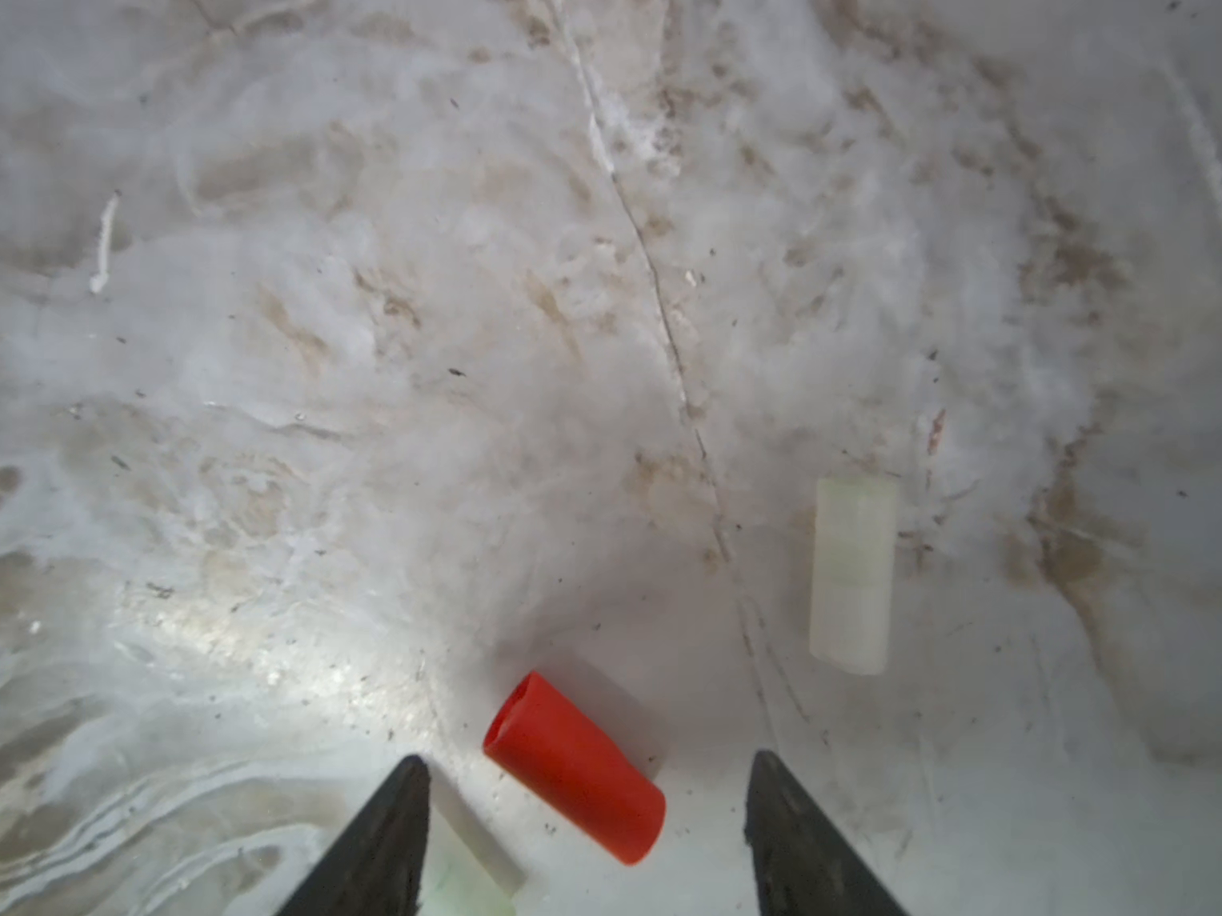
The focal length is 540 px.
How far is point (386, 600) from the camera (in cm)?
11.7
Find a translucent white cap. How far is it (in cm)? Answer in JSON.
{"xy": [851, 573], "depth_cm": 11.7}
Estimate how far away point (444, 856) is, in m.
0.12
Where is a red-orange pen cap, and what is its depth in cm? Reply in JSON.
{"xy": [574, 769], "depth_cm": 11.0}
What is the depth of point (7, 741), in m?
0.12
